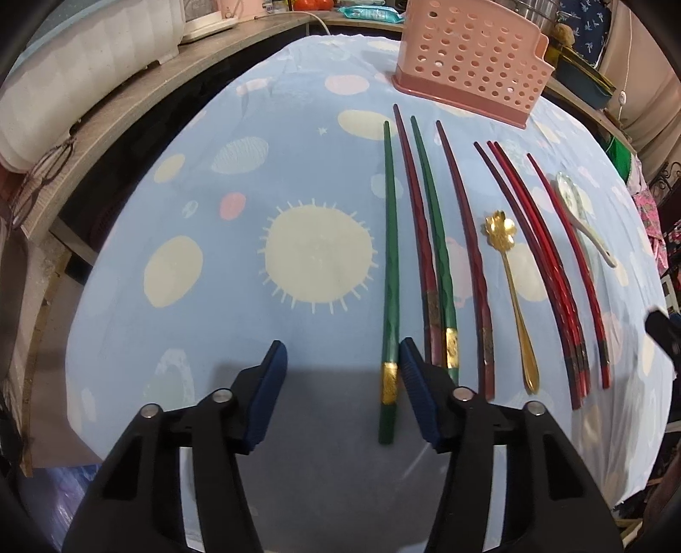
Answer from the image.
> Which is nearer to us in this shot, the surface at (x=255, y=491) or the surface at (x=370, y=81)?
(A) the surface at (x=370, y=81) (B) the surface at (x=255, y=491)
B
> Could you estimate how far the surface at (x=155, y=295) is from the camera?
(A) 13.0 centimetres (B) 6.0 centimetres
A
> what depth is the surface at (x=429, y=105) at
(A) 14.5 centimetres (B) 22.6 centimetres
B
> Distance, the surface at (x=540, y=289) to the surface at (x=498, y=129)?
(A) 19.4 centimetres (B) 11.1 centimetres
A
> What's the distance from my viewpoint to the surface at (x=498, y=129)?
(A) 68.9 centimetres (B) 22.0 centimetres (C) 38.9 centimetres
B
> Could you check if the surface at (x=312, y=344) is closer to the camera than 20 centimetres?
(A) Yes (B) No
A
